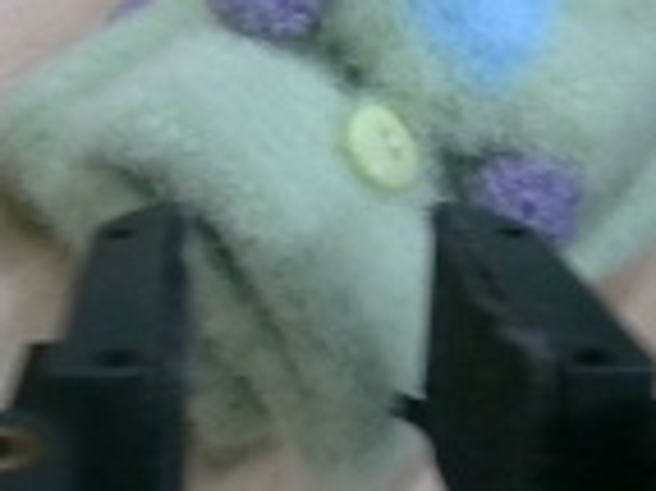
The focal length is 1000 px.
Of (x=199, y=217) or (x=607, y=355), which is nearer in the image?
(x=607, y=355)

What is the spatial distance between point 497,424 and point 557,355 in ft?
0.03

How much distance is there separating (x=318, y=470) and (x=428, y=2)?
0.07 metres

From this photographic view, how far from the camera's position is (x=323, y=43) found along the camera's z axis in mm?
135

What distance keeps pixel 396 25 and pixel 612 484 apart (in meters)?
0.08

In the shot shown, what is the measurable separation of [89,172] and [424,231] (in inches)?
1.80

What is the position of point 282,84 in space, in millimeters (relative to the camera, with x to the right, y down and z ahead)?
(-6, -21, 130)

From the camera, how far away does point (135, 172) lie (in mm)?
127

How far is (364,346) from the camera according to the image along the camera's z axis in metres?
0.13

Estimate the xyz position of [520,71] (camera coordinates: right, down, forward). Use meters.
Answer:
(0.026, -0.024, 0.138)

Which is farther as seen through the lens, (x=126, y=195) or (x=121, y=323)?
(x=126, y=195)

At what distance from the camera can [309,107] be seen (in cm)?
13.0

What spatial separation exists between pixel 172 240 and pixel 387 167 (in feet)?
0.14

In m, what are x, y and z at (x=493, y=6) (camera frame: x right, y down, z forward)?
(0.022, -0.033, 0.138)

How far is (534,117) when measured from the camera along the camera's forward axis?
0.14 metres

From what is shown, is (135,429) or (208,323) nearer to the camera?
(135,429)

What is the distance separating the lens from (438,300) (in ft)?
0.32

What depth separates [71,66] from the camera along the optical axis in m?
0.14

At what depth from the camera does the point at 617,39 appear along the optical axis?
0.15 metres

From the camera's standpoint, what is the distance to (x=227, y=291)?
0.13 meters
